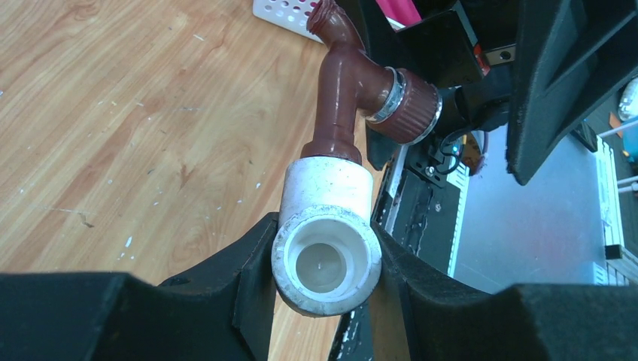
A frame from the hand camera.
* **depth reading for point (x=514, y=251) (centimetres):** 50.0
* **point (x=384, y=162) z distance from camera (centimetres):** 20.9
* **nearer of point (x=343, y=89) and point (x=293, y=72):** point (x=343, y=89)
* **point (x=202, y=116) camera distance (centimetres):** 32.8
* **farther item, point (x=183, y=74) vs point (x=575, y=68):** point (x=183, y=74)
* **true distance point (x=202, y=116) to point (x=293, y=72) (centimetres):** 13.1
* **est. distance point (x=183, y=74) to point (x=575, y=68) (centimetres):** 32.6
